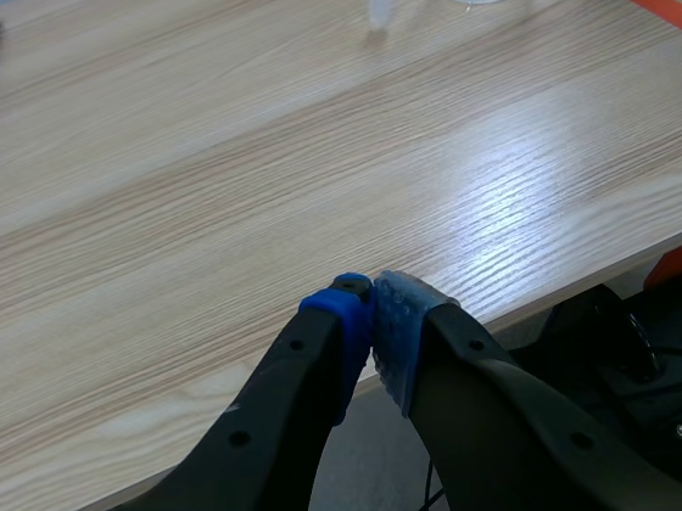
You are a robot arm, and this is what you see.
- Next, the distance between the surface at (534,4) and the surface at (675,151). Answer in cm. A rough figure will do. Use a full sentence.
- Measured in 3D, the distance from the surface at (534,4) to the surface at (675,151) is 17 cm.
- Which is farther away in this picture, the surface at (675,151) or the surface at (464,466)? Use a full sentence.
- Of the surface at (675,151) and the surface at (464,466), the one with the larger depth is the surface at (675,151).
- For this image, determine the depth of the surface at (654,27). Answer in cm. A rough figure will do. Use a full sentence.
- The distance from the camera to the surface at (654,27) is 32 cm.
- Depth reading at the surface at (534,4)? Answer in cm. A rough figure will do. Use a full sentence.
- The camera depth at the surface at (534,4) is 36 cm.
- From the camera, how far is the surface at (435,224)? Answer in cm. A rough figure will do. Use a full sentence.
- The surface at (435,224) has a depth from the camera of 26 cm.
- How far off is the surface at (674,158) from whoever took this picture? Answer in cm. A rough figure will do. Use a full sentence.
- The camera is separated from the surface at (674,158) by 26 cm.
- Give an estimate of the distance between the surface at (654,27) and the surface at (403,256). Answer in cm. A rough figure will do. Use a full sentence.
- The Euclidean distance from the surface at (654,27) to the surface at (403,256) measures 24 cm.
